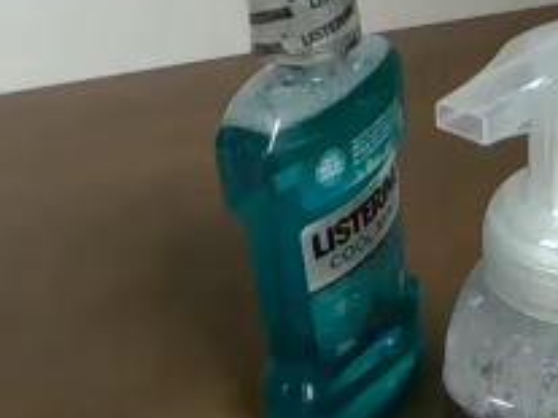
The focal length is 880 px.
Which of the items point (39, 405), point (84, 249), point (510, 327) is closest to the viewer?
point (510, 327)

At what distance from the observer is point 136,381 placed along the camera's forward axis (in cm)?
36.0

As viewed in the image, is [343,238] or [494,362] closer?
[494,362]

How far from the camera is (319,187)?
0.259 metres

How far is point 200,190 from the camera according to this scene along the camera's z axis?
47.8 cm

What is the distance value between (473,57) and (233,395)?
317 mm

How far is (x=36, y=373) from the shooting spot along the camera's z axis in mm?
370

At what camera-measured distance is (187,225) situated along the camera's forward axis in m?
0.451

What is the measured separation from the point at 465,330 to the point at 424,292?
0.173m

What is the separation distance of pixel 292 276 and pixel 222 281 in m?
0.138

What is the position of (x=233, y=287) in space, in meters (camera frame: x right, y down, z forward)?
(-0.022, 0.035, 0.403)

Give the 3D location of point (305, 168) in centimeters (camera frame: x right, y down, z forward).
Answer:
(0.7, -1.2, 25.4)

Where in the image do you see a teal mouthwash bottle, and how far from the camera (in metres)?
(316, 206), 0.262 metres

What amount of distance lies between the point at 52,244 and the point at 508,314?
0.303 meters

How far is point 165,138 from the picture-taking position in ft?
1.744

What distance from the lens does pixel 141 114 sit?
565mm

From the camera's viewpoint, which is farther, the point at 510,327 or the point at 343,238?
the point at 343,238

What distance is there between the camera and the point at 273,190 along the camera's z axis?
25.5 cm
